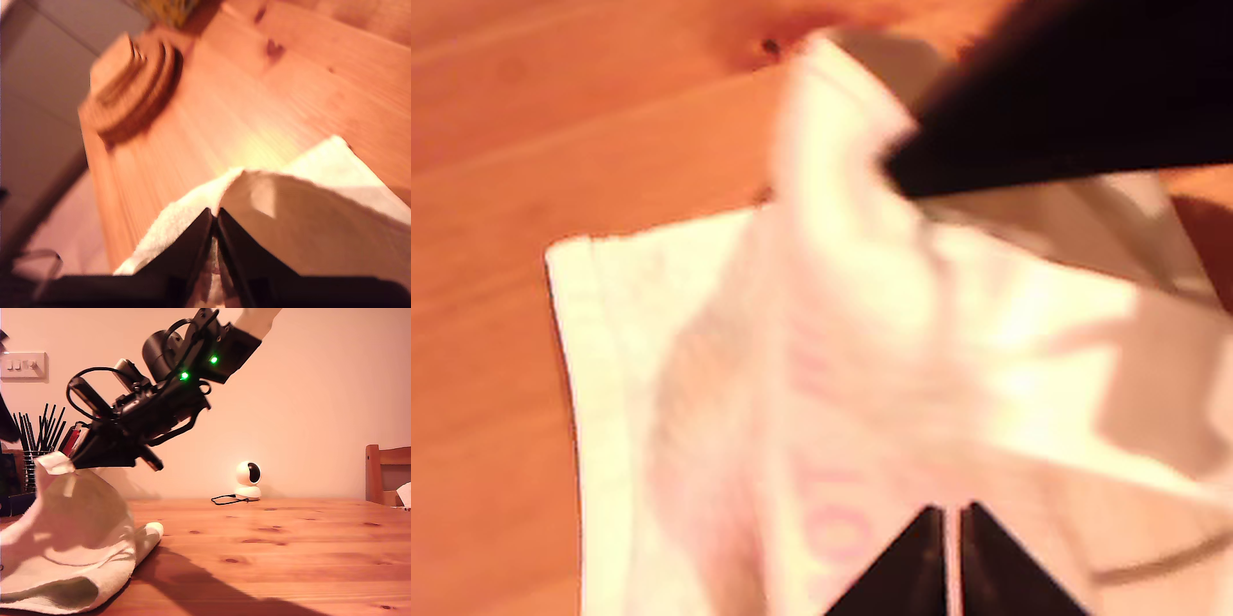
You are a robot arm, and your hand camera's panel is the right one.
Q: Please tell me the depth of point (638, 192) as seen from the camera. I need it in inches.
A: It's about 13.2 inches away.
Q: Let me know the depth of point (850, 23). I need it in inches.
A: Looks like 14.4 inches.
Q: What is the distance between the camera and point (737, 58)? I need it in inches.
A: Somewhere near 14.2 inches.
Q: how far away is point (437, 354) from the camera in this shot
I need it in inches.
A: Around 12.3 inches.
Q: Which is closest to the camera between point (608, 79) and point (1082, 463)?
A: Looks like point (1082, 463).
Q: Need depth of point (634, 261) from the camera. I need it in inches.
A: 12.7 inches from the camera.
